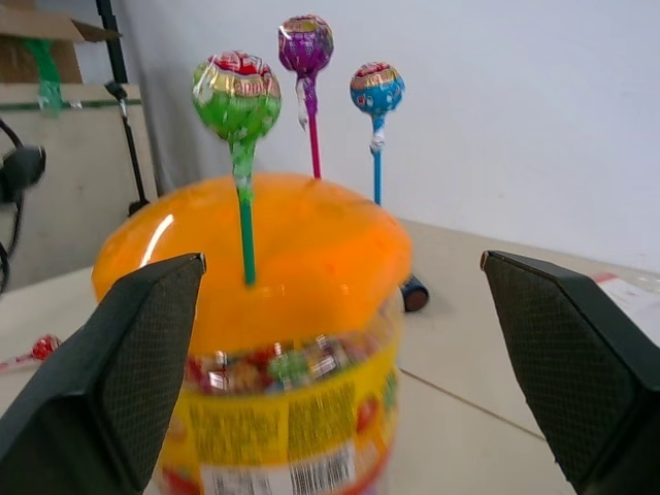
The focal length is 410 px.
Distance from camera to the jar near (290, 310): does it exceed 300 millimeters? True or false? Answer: False.
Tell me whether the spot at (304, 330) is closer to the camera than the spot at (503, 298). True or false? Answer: False.
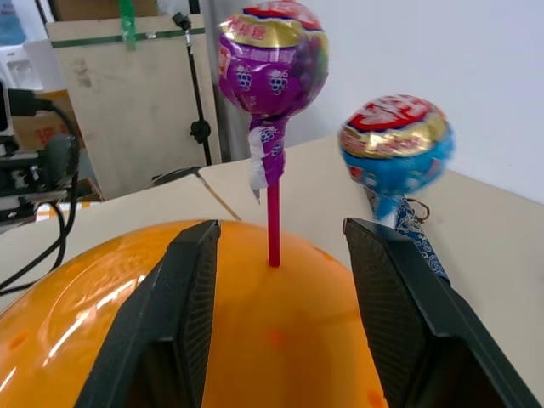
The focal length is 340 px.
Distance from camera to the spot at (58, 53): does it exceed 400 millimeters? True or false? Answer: True.
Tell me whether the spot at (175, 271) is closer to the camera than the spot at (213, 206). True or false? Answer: True.
